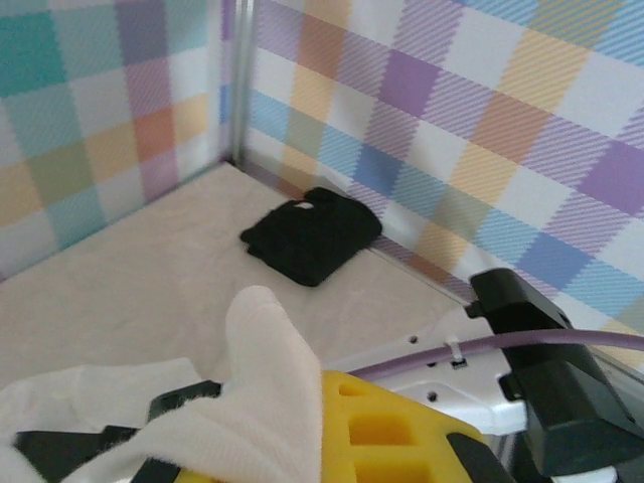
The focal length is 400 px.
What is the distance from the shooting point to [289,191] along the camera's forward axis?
916 millimetres

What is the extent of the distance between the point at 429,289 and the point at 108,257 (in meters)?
0.566

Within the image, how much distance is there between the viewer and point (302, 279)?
0.676 meters

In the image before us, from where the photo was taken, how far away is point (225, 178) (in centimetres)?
85.8

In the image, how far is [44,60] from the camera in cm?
49.7

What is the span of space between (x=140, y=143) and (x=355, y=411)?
73.0cm

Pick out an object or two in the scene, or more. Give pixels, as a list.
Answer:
- purple cable (503, 342)

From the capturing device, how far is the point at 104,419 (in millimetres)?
481

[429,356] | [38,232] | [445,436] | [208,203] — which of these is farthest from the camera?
[208,203]

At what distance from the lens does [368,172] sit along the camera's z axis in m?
0.784

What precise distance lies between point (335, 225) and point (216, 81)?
374 millimetres

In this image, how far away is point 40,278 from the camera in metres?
0.601

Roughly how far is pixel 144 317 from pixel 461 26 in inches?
24.85

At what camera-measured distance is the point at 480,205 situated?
2.268 ft

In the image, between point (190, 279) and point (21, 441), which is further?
point (190, 279)

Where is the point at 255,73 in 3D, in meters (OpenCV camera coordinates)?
(-0.125, -0.347, 0.808)

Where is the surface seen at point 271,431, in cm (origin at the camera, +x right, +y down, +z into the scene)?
(-0.7, 3.0, 6.3)

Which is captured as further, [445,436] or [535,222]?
[535,222]
